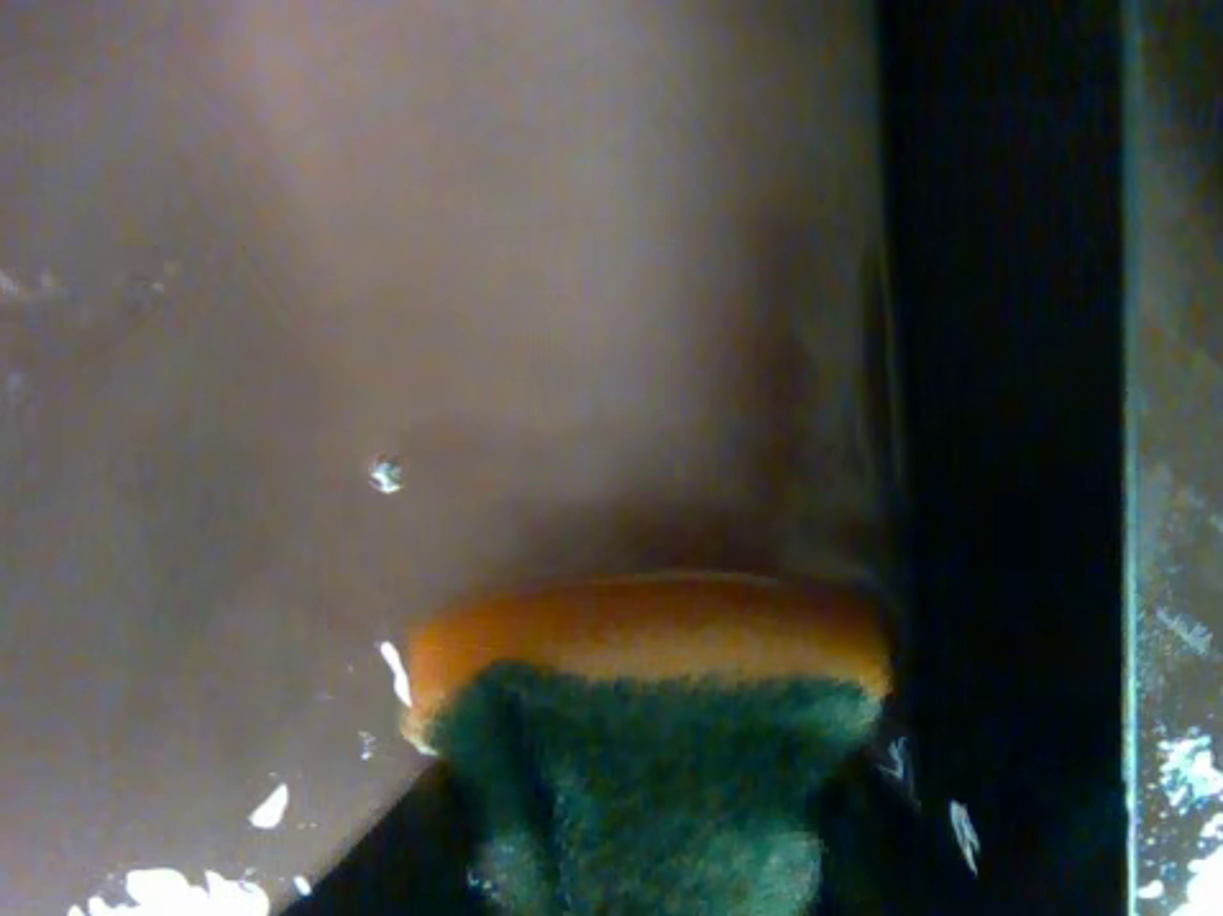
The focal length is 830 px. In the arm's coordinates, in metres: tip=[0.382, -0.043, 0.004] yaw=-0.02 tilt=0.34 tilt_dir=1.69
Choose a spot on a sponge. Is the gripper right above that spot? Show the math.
Sponge: pixel (646, 707)
Going straight down, the gripper lands at: (650, 756)
Offset right in the picture ≈ 0.000 m
Offset up in the picture ≈ 0.012 m
Picture right, in the arm's axes = (cos(yaw), sin(yaw)) = (cos(-0.02), sin(-0.02)) = (1.000, -0.020)
Picture up, in the arm's axes = (-sin(yaw), cos(yaw)) = (0.020, 1.000)
Move = offset right × picture right + offset up × picture up = 0.000 × (1.000, -0.020) + 0.012 × (0.020, 1.000) = (0.000, 0.012) m
New position = tip + move = (0.382, -0.043) + (0.000, 0.012) = (0.382, -0.031) m
Length of the move = √(0.000² + 0.012²) = 0.012 m
Lined up (within 0.02 m)? 0.012 < 0.02, so yes
